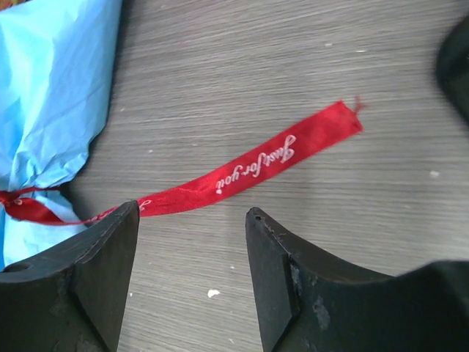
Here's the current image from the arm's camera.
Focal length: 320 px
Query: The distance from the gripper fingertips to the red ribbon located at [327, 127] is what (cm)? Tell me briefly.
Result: The red ribbon located at [327, 127] sits 12.6 centimeters from the gripper's fingertips.
